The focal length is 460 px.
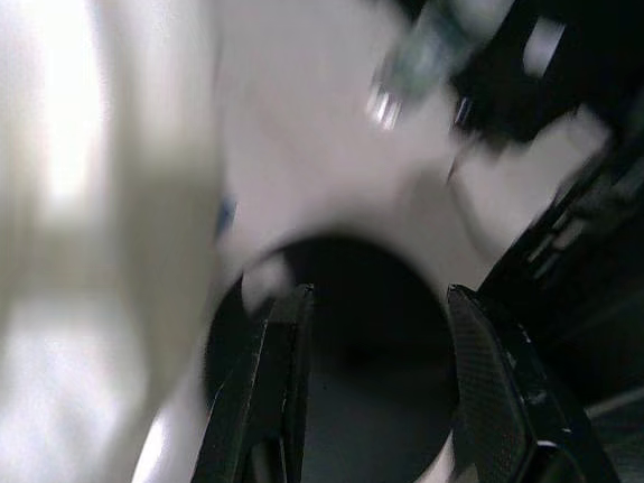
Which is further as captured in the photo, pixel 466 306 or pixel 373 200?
pixel 373 200

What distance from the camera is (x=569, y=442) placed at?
63 millimetres

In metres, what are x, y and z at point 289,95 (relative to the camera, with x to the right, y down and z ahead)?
(-0.057, -0.255, 0.798)

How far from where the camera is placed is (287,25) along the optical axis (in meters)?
0.800

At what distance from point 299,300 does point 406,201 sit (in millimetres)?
730

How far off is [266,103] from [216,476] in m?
0.783

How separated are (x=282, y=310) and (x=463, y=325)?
0.118 ft

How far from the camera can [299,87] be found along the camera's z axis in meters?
0.800

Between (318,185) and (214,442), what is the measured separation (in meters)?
0.746

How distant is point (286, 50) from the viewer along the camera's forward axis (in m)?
0.796

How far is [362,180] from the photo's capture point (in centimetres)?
80.9

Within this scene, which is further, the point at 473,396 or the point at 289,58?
the point at 289,58

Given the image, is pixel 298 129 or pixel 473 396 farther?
pixel 298 129

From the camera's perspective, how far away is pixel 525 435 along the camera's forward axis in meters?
0.065

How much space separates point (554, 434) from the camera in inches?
2.49

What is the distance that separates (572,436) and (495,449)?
1.4 centimetres

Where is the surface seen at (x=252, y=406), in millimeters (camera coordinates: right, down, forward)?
(-11, 25, 70)

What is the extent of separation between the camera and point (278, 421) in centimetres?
6.8

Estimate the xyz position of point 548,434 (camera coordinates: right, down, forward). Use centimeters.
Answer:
(3.2, 2.7, 6.3)

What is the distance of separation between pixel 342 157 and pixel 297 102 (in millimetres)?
124

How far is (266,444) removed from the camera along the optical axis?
0.216ft
